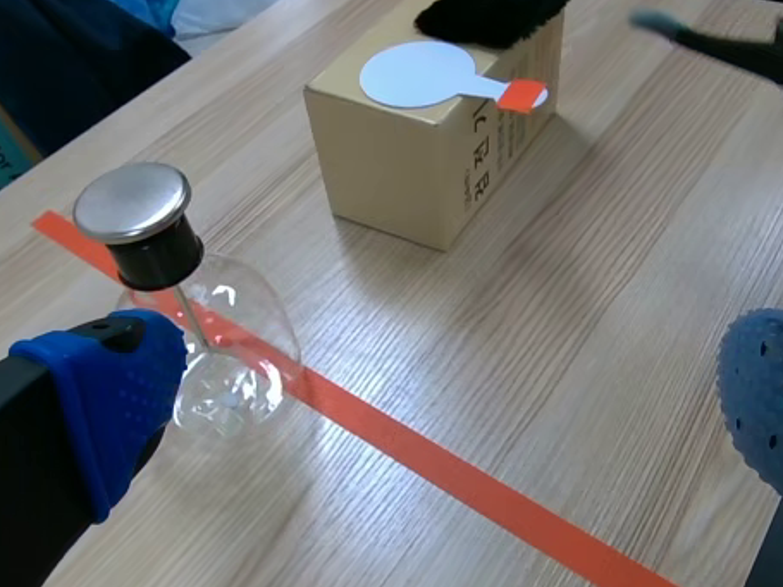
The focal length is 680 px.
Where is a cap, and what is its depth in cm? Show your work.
Pixel: (131, 207)
Edge pixels: (107, 174), (191, 271)
Span in pixels = sqrt((191 - 107)**2 + (271 - 174)**2) = 128 px
Actual span ~ 5.5 cm
Distance from the camera = focal length * actual span / span in pixels = 680 * 5.5 / 128 = 29.2 cm
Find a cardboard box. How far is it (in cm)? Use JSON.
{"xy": [412, 173], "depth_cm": 41.2}
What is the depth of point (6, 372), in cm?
8.3
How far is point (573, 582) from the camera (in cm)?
31.5
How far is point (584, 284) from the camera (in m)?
0.424
